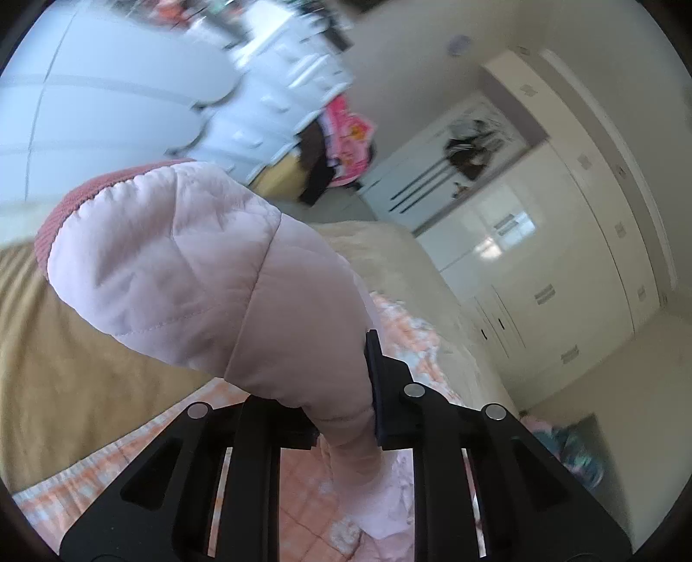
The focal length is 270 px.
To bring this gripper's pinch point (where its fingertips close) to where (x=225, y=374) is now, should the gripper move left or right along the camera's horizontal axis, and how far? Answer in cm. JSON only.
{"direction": "left", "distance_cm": 3.4}

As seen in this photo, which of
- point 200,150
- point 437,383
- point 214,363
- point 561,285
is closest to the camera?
point 214,363

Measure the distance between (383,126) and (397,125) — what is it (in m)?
0.225

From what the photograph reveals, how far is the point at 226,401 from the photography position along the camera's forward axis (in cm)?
22.4

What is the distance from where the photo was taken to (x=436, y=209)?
2817 mm

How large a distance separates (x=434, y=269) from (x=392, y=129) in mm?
1708

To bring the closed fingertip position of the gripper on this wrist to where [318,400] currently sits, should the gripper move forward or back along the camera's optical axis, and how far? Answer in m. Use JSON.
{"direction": "back", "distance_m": 0.061}

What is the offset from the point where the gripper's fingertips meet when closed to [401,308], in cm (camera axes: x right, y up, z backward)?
(13.5, -4.6, -50.2)

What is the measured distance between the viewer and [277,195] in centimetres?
146.2

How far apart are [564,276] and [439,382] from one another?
2313mm

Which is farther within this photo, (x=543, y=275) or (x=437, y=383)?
(x=543, y=275)

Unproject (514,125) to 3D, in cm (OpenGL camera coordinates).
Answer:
(193.5, 172.0, -223.1)

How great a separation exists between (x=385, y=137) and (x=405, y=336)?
2463 millimetres

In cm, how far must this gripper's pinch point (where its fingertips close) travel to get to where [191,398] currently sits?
17.9

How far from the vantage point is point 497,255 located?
7.292 ft

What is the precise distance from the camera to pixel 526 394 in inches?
87.80

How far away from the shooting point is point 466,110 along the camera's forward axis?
246.9cm

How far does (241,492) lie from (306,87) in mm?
1208

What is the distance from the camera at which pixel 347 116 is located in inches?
53.44

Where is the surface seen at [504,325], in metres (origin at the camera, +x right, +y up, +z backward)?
(1.583, -0.495, -2.280)

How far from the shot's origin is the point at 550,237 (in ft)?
6.387

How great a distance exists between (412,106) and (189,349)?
274.1 centimetres

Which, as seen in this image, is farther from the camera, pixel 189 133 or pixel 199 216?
pixel 189 133

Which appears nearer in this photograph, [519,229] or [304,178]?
[304,178]

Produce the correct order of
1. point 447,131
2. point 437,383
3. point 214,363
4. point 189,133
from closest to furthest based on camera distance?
point 214,363 → point 437,383 → point 189,133 → point 447,131

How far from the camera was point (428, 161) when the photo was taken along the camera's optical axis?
2.802 meters

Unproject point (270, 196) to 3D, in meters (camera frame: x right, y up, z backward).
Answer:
(-0.433, 0.455, -1.439)
